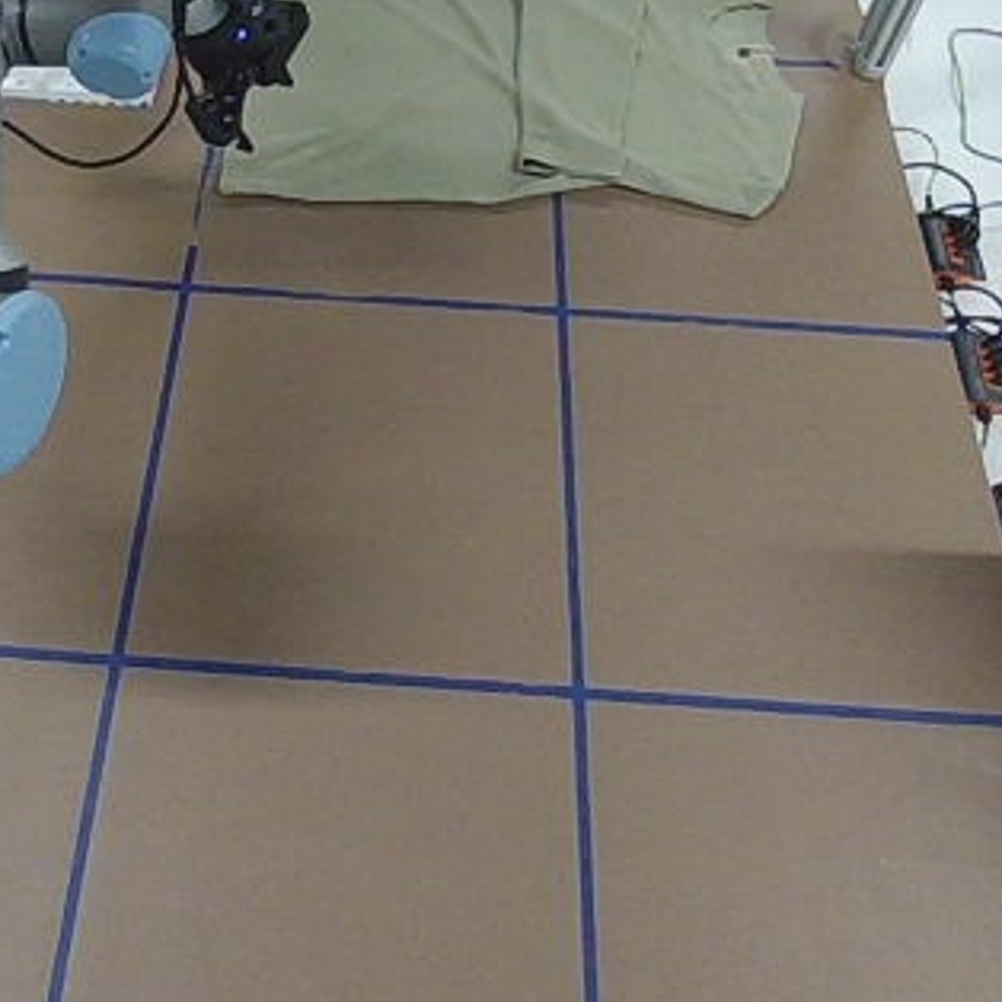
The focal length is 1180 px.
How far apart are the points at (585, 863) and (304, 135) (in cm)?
81.8
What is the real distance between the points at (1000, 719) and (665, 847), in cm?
31.0
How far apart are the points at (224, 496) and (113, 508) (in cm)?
10.5
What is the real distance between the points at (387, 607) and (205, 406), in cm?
27.1
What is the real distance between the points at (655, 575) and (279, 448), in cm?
36.9
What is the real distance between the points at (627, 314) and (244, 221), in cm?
42.5
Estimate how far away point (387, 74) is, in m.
1.445
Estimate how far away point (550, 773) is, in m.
0.966
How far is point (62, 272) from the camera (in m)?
1.259
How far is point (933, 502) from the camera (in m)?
1.110
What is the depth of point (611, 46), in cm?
145.6
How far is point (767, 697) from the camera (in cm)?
100.3
